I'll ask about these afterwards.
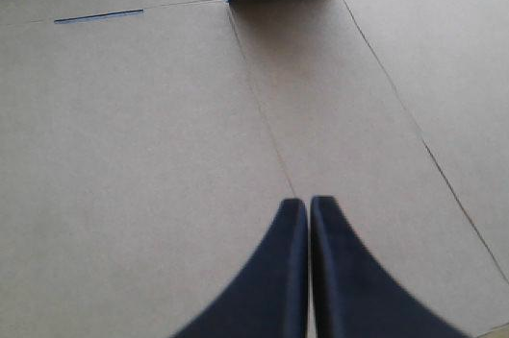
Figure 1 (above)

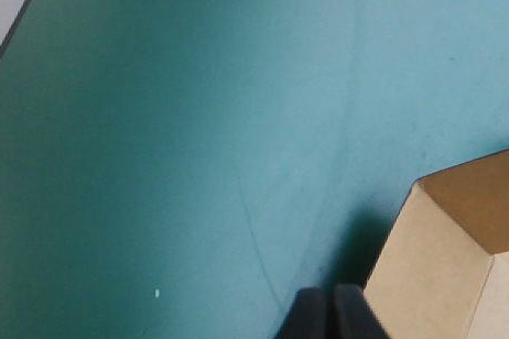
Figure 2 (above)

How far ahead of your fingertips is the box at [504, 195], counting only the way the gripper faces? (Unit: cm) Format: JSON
{"answer_cm": 19.6}
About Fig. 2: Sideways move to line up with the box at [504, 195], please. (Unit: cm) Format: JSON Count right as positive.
{"right_cm": 10.6}
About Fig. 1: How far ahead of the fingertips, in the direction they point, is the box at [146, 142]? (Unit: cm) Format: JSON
{"answer_cm": 19.6}
